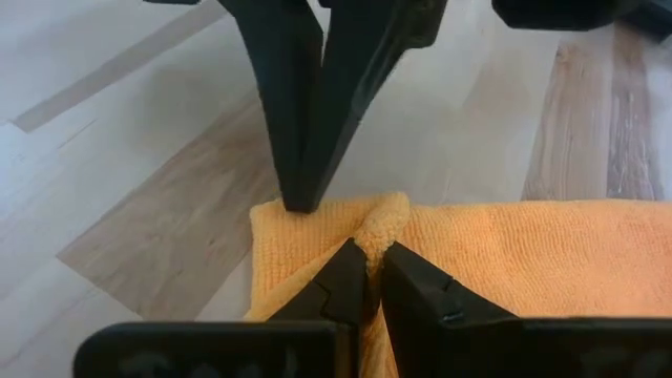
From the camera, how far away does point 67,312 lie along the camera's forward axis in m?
0.096

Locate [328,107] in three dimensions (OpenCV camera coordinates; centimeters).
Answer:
(-0.3, -2.4, 9.9)

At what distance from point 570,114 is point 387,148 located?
134 millimetres

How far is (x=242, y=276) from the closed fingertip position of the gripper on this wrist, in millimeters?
43

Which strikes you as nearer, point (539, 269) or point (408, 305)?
point (408, 305)

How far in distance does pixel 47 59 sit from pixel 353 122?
13.4cm

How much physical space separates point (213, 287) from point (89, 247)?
41 millimetres

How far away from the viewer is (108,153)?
0.406 feet

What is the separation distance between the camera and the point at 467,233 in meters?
0.135

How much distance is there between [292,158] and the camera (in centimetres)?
10.7

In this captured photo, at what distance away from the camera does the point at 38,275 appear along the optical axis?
9.9cm

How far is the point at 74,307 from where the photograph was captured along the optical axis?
97 mm

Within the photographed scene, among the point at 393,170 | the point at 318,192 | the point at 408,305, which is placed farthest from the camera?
the point at 393,170

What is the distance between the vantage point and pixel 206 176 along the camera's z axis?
0.420ft

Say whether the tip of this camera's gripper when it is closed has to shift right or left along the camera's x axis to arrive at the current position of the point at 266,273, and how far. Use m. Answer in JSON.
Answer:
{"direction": "left", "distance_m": 0.034}

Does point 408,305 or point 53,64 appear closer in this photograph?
point 408,305

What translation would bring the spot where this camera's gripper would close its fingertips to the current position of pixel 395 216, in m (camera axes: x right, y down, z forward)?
(0.010, -0.009, 0.011)

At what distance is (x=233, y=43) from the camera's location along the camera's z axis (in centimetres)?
17.1

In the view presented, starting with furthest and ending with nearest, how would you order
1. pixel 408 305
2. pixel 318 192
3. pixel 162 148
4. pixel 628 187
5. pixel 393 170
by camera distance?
pixel 628 187 > pixel 393 170 > pixel 162 148 > pixel 318 192 > pixel 408 305

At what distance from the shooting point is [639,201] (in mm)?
180

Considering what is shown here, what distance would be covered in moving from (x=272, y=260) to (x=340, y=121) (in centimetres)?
5.1

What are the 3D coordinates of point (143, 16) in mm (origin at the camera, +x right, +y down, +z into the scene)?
(-96, -86, 166)

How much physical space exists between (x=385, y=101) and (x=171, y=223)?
115 millimetres

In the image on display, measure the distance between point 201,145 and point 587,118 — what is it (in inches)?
8.86

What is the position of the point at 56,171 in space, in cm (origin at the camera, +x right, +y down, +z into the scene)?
(-9.7, -0.6, 11.6)

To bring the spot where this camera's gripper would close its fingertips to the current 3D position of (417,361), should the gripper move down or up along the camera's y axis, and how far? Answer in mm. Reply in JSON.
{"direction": "down", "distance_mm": 19}

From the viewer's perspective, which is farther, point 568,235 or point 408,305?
point 568,235
